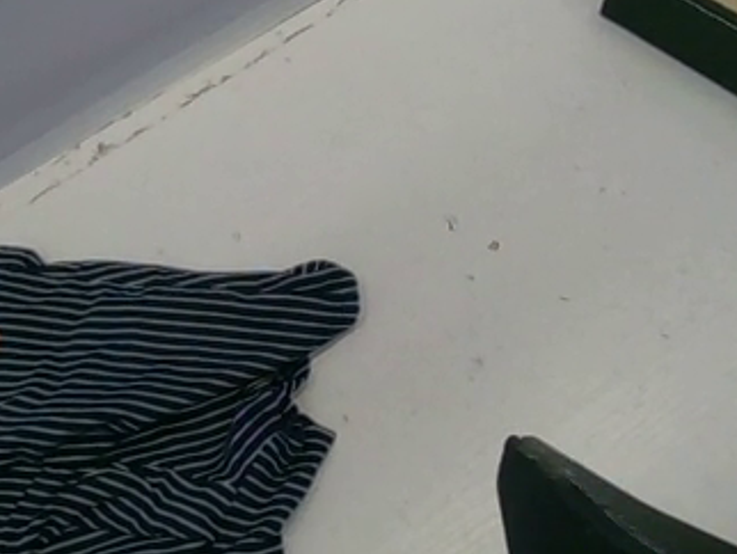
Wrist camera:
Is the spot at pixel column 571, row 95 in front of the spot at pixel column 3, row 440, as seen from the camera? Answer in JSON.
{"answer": false}
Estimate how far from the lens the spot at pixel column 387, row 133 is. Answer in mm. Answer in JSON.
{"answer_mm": 536}
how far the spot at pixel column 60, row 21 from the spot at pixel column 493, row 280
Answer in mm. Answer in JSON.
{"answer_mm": 277}
